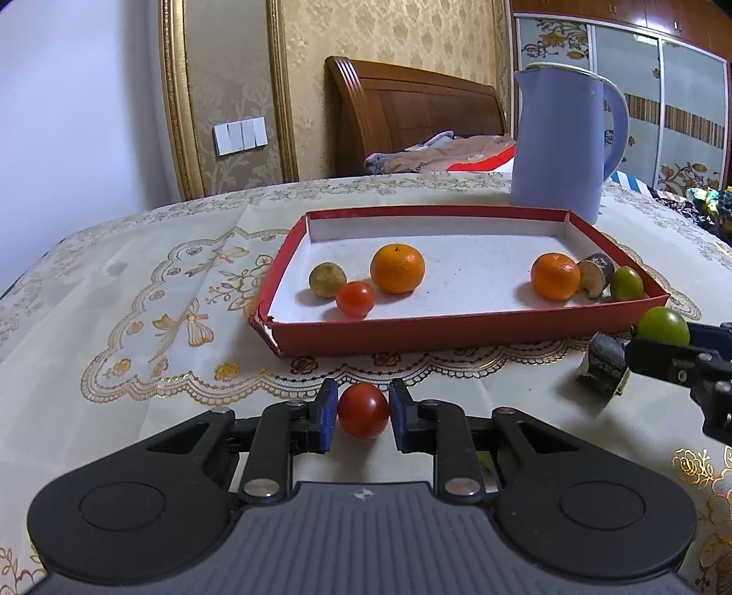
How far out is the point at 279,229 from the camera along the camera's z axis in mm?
415

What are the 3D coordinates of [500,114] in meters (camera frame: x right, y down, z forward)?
(1.047, -1.440, 2.159)

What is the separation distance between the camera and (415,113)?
1366 mm

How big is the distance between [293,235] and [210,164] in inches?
27.40

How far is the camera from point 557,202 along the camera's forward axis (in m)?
0.41

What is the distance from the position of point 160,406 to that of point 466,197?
48.5 centimetres

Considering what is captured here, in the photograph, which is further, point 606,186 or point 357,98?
point 357,98

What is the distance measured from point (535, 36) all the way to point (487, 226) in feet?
12.00

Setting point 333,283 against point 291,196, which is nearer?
point 333,283

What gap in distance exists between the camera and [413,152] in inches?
48.15

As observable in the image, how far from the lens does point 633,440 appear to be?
138 millimetres

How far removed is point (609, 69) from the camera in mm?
2020

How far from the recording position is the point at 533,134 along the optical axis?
0.39 meters

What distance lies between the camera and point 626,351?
13.4 centimetres

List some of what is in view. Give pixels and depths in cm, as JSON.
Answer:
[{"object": "red tomato", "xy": [363, 411], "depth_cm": 13.2}, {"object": "tall blue jug", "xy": [561, 137], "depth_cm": 36.4}, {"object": "green fruit", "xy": [627, 284], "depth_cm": 22.7}, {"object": "red cardboard tray", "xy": [458, 327], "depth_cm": 20.0}, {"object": "brownish fruit", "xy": [327, 279], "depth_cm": 25.7}, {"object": "wooden bed headboard", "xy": [412, 110], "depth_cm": 134.2}]

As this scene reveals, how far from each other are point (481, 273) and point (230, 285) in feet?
0.75

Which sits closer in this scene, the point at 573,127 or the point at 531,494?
the point at 531,494

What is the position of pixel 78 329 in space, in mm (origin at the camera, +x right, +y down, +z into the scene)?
(-282, 24, 253)
